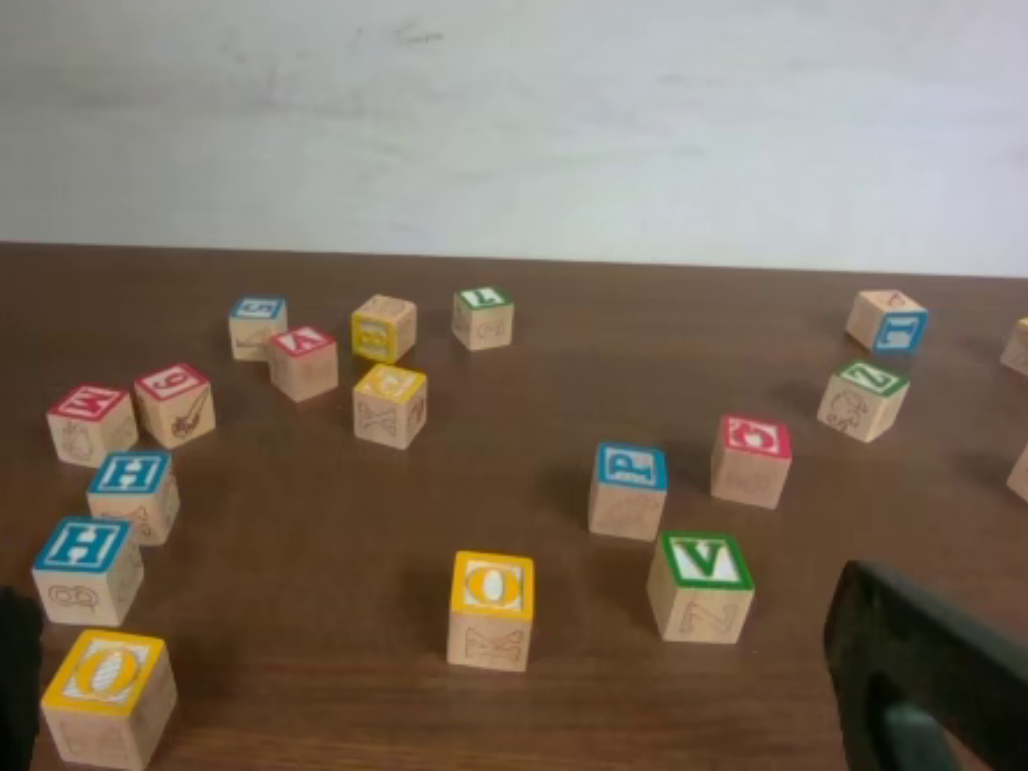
**Cropping away the half of the image with the yellow block at 109,665, which half would be kept, right or left?**
right

**Suppose the yellow block at 109,665 and the cube at 489,635 swapped positions. From the camera's view, which side of the cube at 489,635 would the yellow block at 109,665 sit on, right or left?**
right

